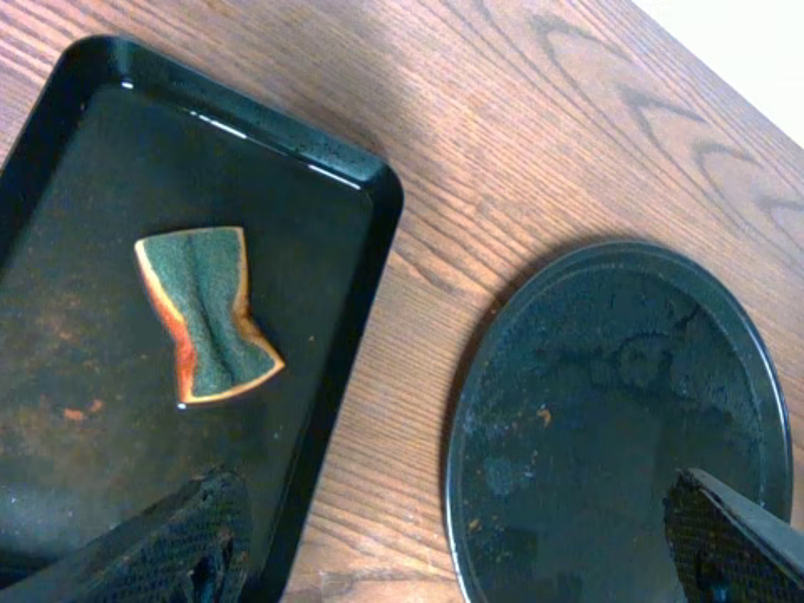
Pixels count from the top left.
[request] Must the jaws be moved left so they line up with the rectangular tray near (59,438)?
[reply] yes
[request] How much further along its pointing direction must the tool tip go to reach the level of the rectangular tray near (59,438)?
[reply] Still 14.4 centimetres.
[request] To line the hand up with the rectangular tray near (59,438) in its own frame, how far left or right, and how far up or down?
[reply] It's 20.3 centimetres left and 11.0 centimetres down in the gripper's frame.
